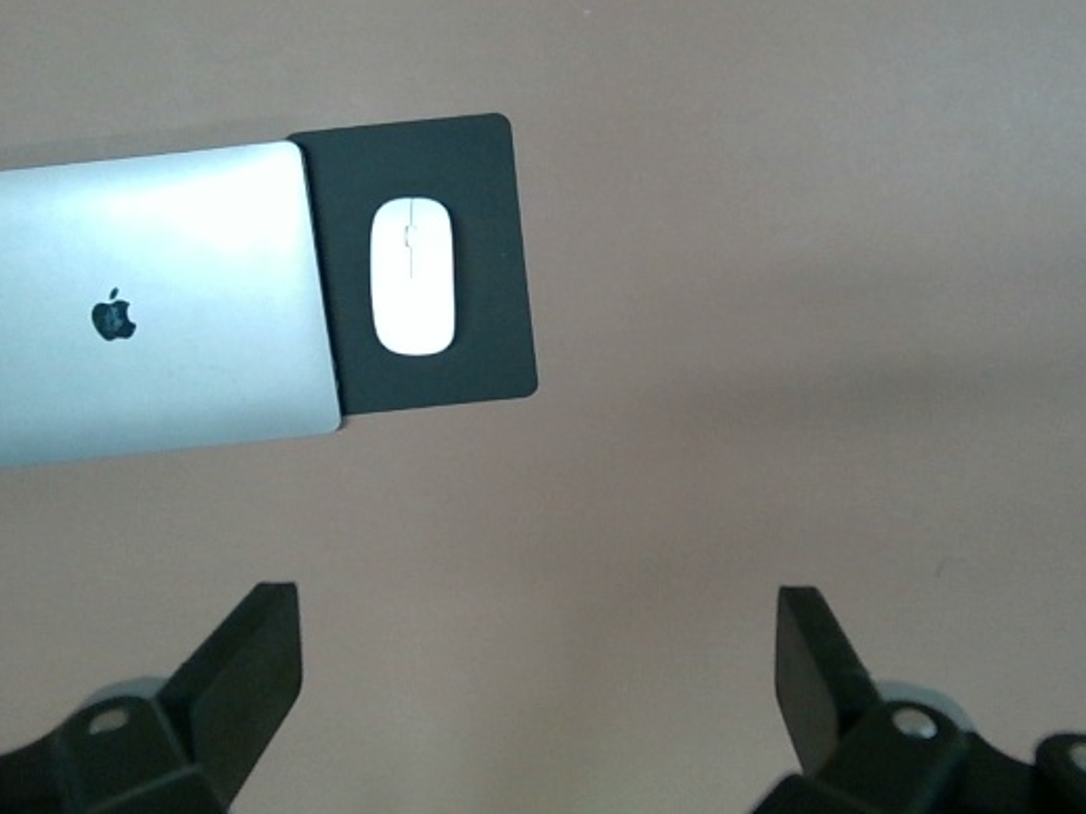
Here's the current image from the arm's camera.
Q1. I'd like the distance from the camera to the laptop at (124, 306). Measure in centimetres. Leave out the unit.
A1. 57.3

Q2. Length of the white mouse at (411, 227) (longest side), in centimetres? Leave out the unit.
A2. 11.2

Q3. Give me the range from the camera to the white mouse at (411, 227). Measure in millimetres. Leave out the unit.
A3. 572

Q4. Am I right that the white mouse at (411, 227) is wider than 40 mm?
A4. yes

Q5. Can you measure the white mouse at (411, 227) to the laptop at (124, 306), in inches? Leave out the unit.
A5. 8.4

